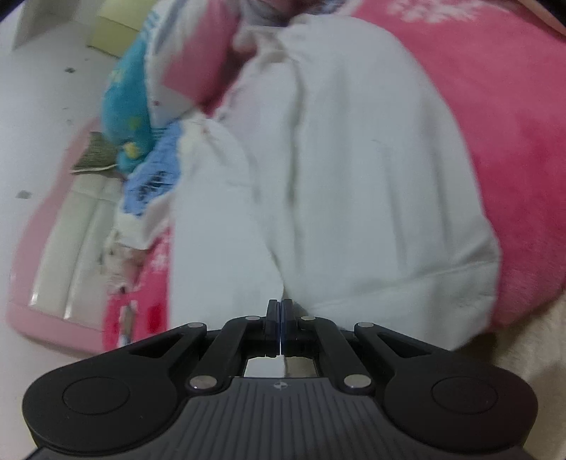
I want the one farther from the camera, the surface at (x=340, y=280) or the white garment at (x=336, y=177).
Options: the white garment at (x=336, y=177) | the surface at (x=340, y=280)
the white garment at (x=336, y=177)

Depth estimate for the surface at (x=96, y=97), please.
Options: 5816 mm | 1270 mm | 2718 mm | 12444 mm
1270 mm

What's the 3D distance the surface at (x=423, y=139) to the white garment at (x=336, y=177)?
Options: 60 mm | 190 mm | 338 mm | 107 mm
60 mm

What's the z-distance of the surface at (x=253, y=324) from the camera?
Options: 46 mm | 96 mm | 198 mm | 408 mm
96 mm

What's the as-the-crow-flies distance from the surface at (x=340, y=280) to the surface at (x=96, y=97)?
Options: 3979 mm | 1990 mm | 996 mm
1990 mm

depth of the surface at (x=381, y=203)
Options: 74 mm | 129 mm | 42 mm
129 mm

